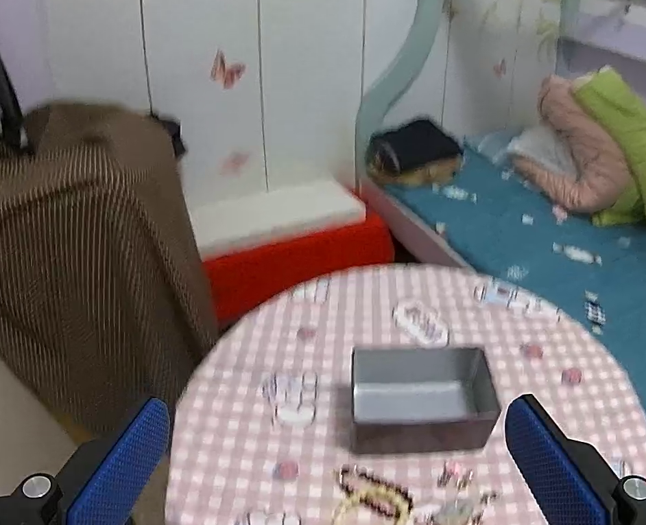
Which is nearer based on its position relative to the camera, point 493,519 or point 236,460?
point 493,519

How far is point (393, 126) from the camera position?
64.43 inches

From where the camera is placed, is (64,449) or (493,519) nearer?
(493,519)

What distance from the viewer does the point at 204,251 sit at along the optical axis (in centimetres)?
131.9

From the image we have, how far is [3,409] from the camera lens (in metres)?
0.691

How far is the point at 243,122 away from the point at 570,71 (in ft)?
5.417

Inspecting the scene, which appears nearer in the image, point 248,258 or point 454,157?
point 248,258

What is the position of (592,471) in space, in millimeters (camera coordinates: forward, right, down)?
(68, 58, 44)

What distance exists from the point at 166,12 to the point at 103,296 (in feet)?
3.188

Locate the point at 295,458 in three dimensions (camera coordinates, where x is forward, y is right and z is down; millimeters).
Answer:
(397, -29, 199)

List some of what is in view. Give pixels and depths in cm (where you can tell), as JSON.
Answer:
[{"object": "dark bead bracelet", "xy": [367, 477]}, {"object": "yellow bead bracelet", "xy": [368, 521]}, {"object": "empty grey box", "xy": [423, 398], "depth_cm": 45.0}, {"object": "pink checked cloth", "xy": [602, 401], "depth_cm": 41.5}]

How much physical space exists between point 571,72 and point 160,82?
191.2 cm

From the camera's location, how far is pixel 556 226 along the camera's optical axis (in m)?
1.290

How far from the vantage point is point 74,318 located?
763 mm

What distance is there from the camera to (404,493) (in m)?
0.357

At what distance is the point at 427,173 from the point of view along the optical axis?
1501 mm

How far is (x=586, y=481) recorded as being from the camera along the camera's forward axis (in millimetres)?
66

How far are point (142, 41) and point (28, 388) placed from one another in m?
1.098
